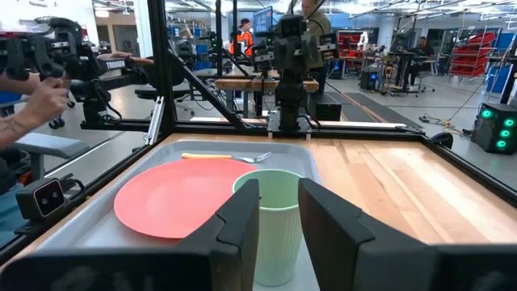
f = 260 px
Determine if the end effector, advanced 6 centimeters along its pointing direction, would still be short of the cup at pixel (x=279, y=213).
yes
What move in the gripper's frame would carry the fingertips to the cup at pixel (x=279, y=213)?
right by 0.9 centimeters / down by 9.0 centimeters / forward by 11.2 centimeters
